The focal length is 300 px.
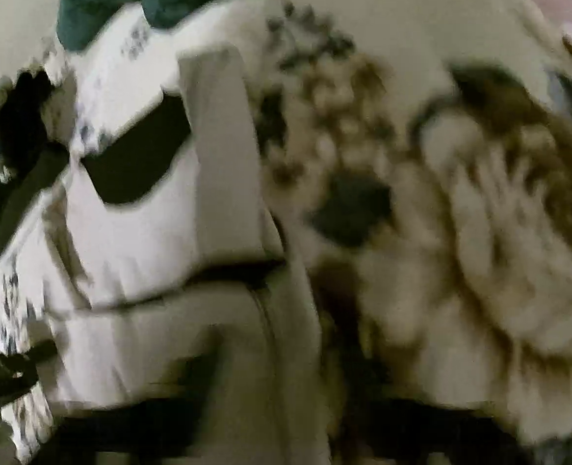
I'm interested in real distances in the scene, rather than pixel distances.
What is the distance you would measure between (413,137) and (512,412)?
126 millimetres

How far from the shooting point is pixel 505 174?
10.6cm

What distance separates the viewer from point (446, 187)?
11.5 centimetres

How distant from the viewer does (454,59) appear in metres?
0.120

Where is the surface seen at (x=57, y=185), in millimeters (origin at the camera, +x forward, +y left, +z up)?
(342, 319, 73)

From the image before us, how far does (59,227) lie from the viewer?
316 millimetres

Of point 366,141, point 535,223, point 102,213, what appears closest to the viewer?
point 535,223

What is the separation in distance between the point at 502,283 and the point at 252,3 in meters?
0.226

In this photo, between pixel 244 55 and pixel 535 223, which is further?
pixel 244 55

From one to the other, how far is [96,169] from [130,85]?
10.8cm

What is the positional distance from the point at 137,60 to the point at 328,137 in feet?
1.051

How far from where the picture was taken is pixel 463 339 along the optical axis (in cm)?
10.0

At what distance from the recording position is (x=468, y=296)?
10.3 cm

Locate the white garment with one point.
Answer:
(162,276)

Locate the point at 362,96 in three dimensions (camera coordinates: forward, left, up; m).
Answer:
(0.136, -0.037, 0.066)

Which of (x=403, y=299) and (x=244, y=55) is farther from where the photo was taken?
(x=244, y=55)

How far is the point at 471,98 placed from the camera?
11.5 cm

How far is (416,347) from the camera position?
107 millimetres
